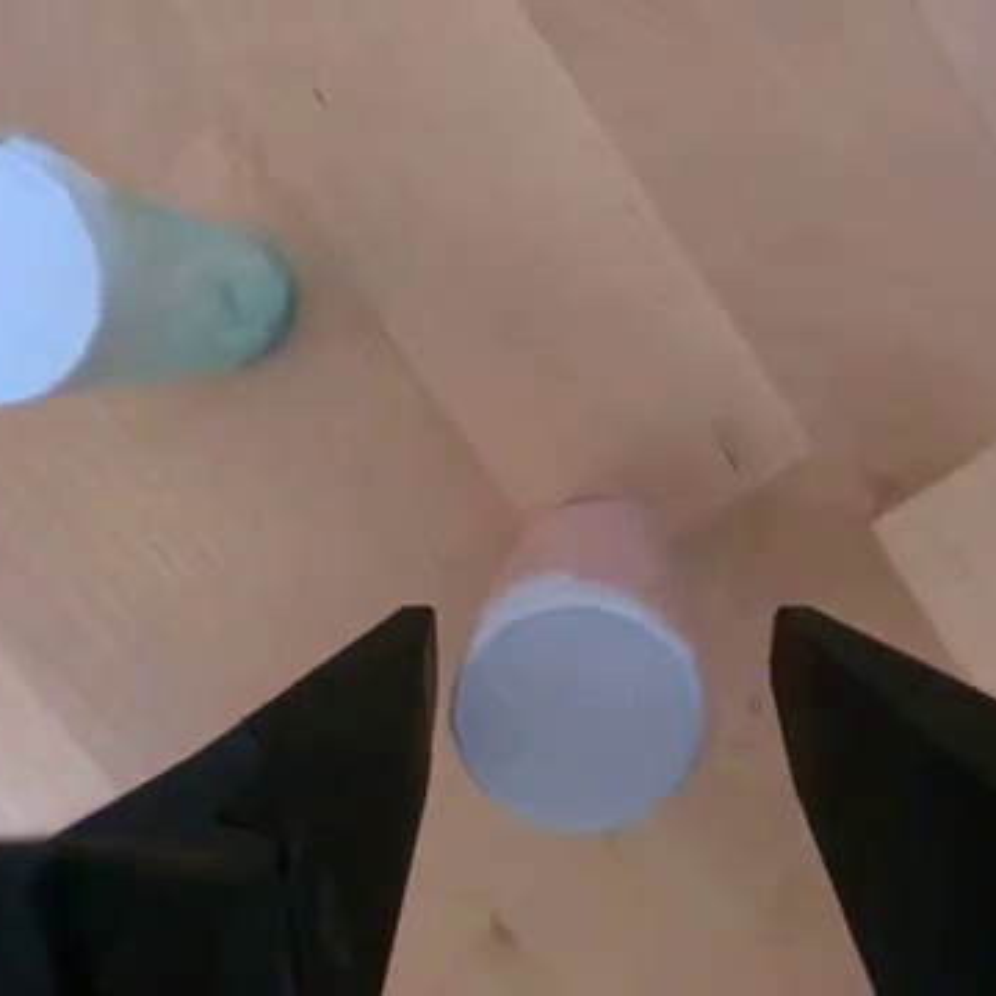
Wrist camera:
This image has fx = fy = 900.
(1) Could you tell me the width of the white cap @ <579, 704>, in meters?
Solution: 0.024 m
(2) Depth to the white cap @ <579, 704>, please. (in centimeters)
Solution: 8.7 cm
